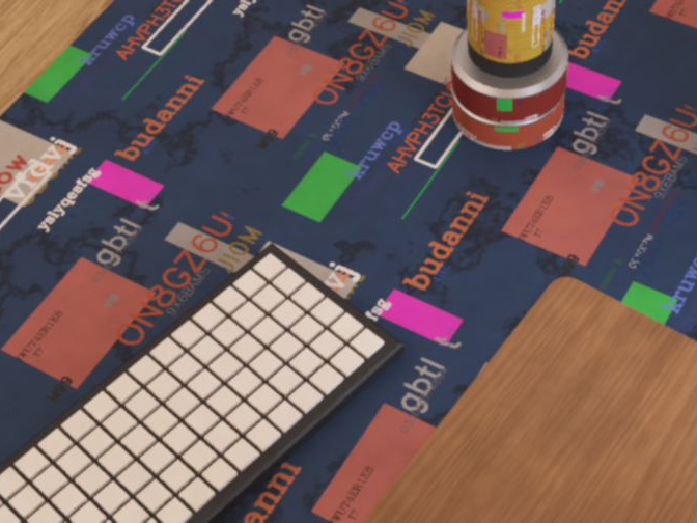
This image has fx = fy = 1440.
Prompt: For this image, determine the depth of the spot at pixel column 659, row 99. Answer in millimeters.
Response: about 1093 mm

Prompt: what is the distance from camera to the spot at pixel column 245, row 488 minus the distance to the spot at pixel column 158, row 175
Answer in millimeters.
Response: about -178 mm

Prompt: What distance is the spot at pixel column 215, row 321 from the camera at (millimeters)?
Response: about 979 mm

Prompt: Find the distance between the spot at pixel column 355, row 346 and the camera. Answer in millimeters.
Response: about 958 mm

